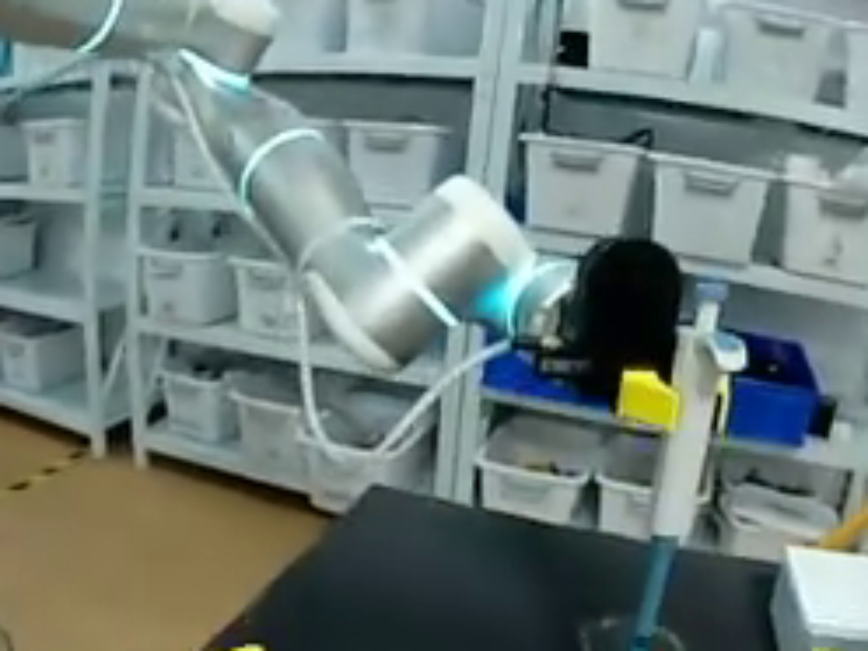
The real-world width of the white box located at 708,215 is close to 0.8 feet.
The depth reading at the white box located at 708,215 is 5.4 feet.
